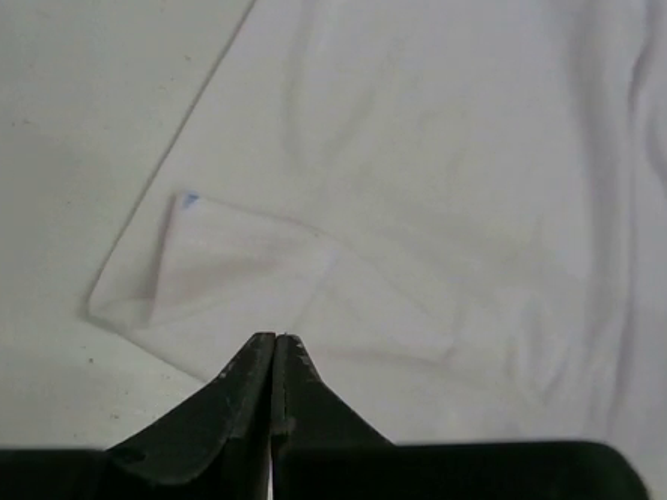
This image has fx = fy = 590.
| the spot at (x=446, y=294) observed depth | 0.313 meters |
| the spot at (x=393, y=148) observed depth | 0.310 meters |
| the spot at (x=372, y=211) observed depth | 0.298 meters |
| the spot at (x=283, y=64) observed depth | 0.287 meters |
